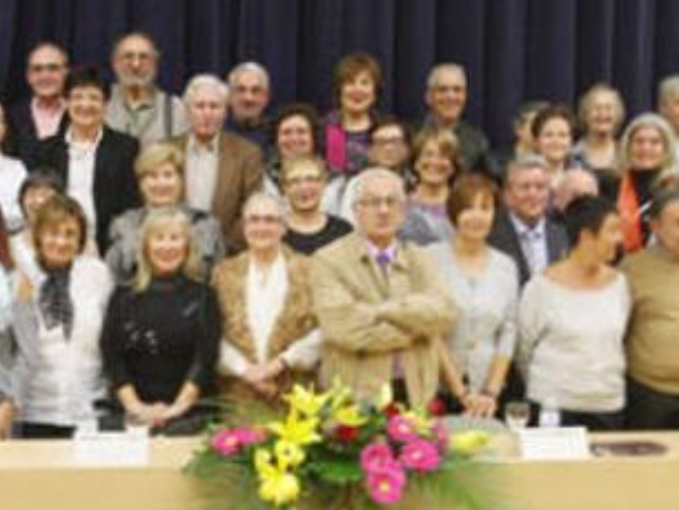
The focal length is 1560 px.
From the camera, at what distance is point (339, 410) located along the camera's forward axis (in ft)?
10.0

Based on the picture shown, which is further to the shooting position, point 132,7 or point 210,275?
point 132,7

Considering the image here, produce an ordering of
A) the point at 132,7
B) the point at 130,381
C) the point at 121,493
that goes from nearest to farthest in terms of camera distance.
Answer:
the point at 121,493 < the point at 130,381 < the point at 132,7

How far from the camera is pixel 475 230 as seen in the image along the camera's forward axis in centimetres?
443

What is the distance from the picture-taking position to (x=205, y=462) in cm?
302

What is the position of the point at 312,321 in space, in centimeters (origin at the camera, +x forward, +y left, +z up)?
(419, 7, -18)

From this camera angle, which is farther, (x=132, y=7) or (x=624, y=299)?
(x=132, y=7)

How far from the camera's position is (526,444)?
324 cm

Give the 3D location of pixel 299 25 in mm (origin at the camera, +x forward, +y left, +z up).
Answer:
(6568, 173, 948)

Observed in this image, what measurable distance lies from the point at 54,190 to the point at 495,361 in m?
1.33

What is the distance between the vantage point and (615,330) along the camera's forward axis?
4347 millimetres

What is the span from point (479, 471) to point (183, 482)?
0.59 m

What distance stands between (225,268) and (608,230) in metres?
1.04

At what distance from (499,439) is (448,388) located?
108cm

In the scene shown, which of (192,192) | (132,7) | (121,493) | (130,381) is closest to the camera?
(121,493)

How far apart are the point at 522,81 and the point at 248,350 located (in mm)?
3017

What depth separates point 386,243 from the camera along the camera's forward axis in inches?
164

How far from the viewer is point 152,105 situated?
5.43 m

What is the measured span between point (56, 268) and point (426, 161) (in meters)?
1.32

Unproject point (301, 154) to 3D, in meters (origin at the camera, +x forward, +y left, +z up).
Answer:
(4.92, 0.12, 0.31)

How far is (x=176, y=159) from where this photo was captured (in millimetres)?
4446

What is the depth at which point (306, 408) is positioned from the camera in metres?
3.08
